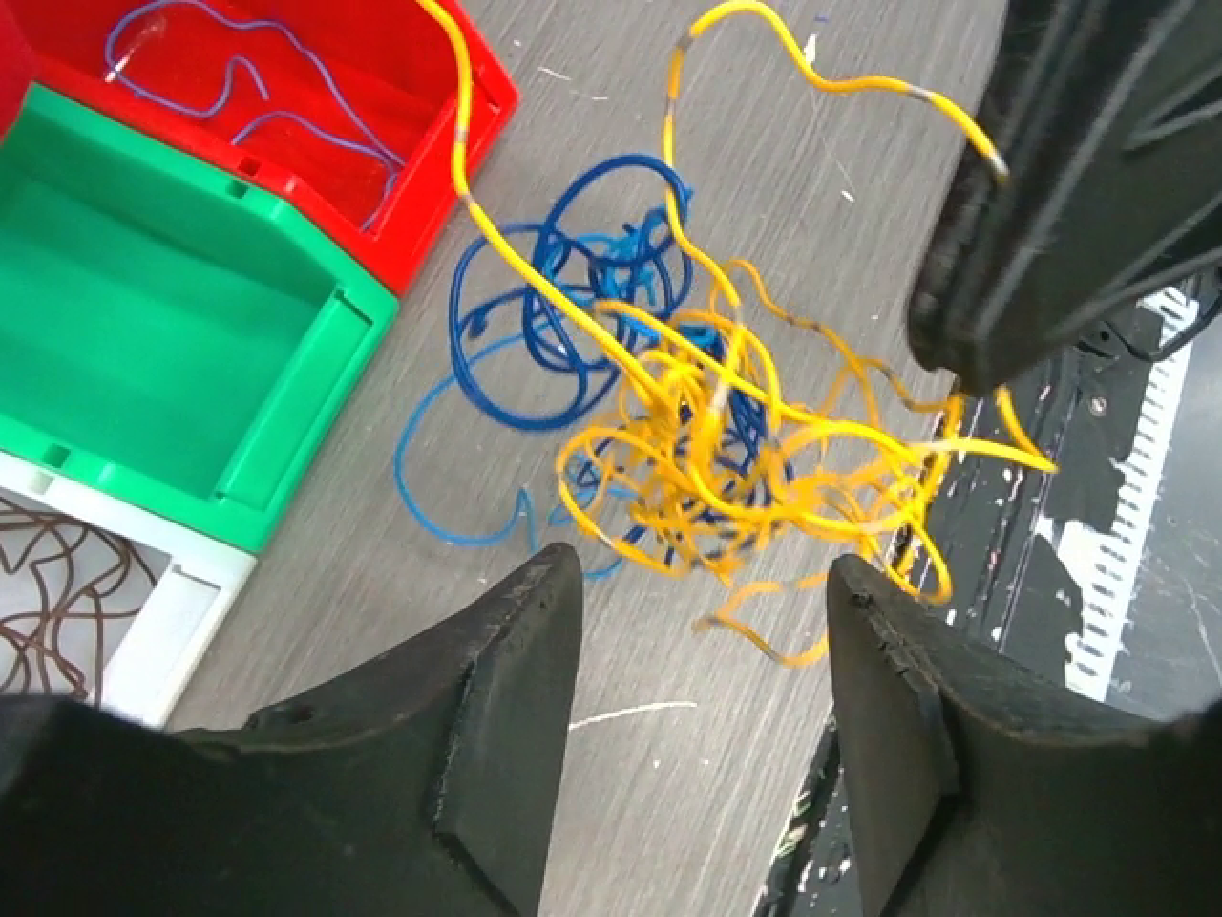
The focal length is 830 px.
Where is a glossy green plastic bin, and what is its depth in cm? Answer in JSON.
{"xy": [149, 323], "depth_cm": 35.6}
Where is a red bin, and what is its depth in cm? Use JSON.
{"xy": [182, 46], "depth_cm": 38.1}
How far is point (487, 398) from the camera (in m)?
0.39
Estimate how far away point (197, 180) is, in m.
0.30
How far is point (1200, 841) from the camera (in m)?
0.04
